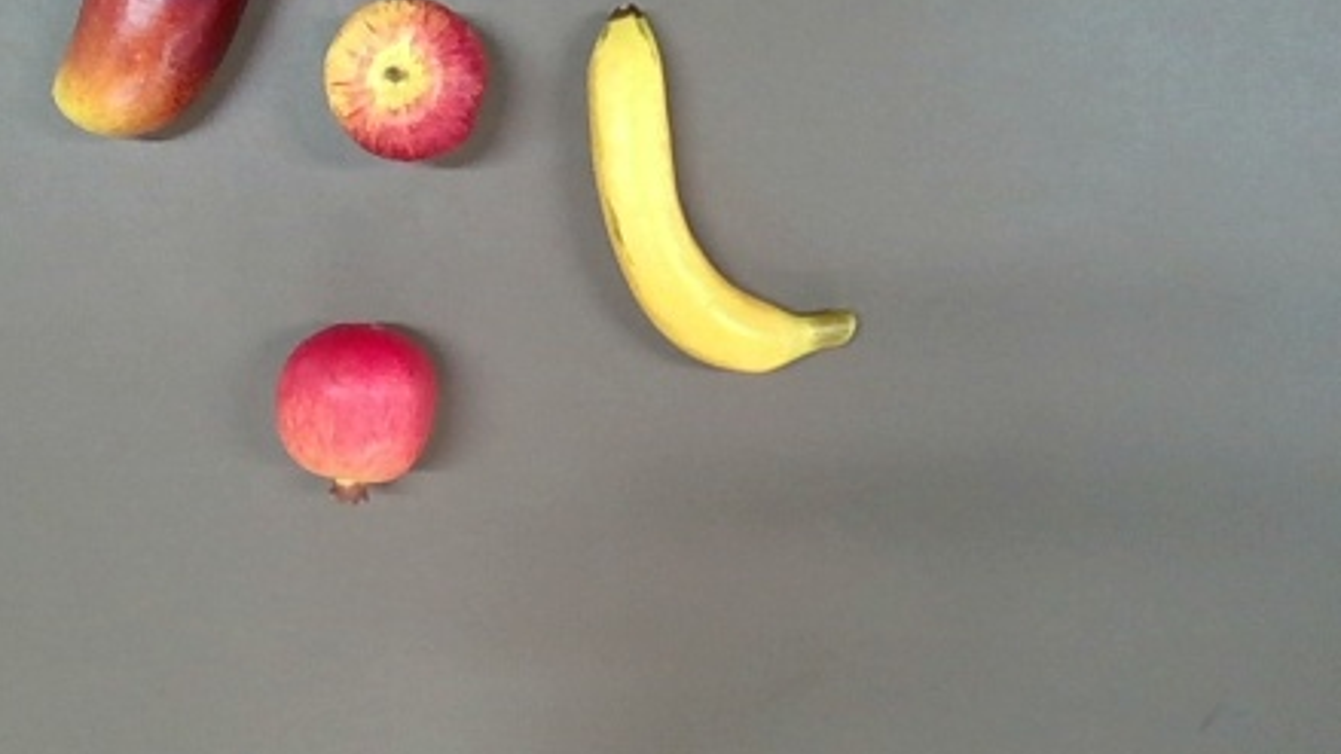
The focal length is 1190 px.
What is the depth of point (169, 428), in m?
0.624
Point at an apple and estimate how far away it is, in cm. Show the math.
Pixel: (404, 71)
Edges: (325, 79), (487, 79)
Size in the image = 487 - 325 = 162 px
Actual size ≈ 7.1 cm
Depth = focal length × actual size / size in the image = 1190 × 7.1 / 162 = 52.2 cm
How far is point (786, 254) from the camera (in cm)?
59.0
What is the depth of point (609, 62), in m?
0.542
